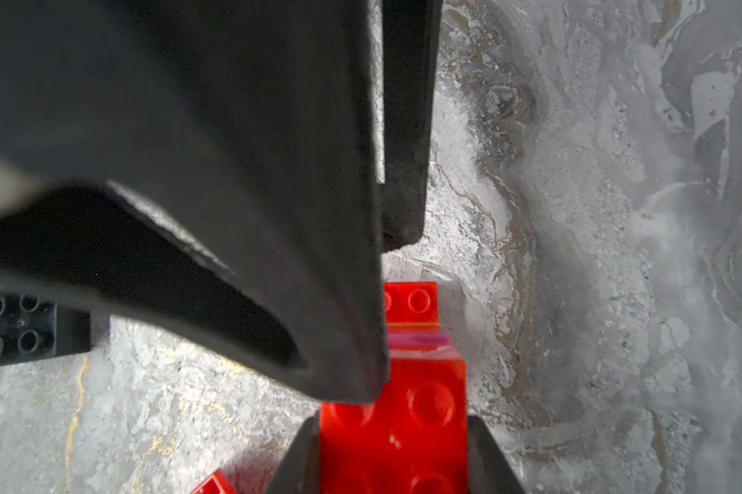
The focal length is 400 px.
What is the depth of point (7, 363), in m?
0.172
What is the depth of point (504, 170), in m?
0.196
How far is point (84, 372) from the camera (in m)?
0.189
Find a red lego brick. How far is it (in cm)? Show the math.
Pixel: (392, 447)
Edge pixels: (320, 450), (466, 451)
Size in the image = √((466 − 320)² + (451 − 450)²) = 146 px
Physical size ≈ 3.0 cm
Distance from the camera = focal length × physical size / size in the image = 400 × 3.0 / 146 = 8.2 cm
